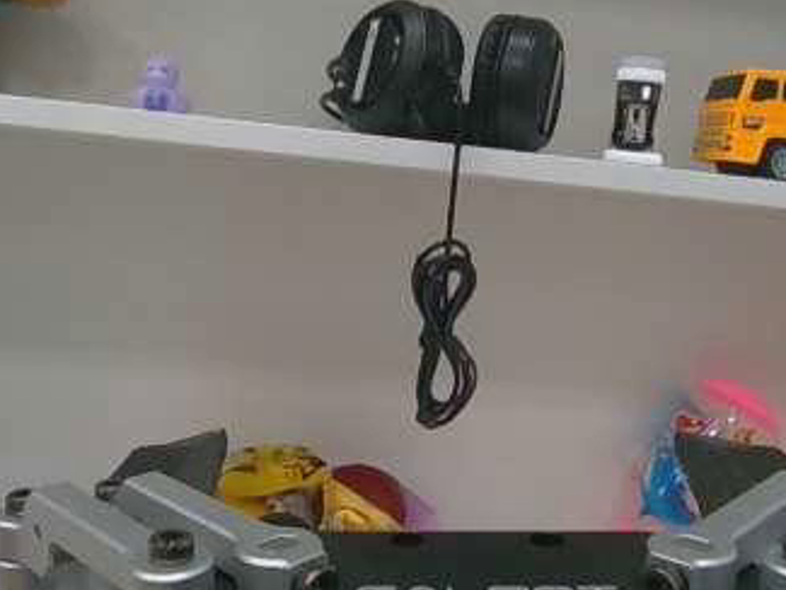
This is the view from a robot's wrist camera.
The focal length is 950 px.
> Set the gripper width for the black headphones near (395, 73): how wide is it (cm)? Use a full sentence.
The true width of the black headphones near (395, 73) is 8.2 cm.
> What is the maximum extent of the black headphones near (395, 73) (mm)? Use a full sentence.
At full length, the black headphones near (395, 73) measures close to 164 mm.
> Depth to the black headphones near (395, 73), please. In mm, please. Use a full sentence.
Looking through the camera, the black headphones near (395, 73) is about 631 mm away.
